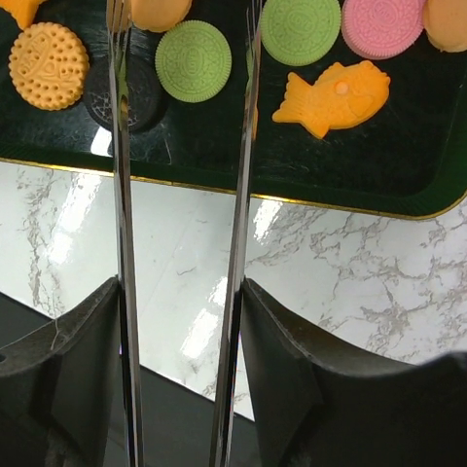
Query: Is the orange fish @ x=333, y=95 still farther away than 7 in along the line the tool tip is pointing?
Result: nope
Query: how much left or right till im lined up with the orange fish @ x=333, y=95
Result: right by 3.3 in
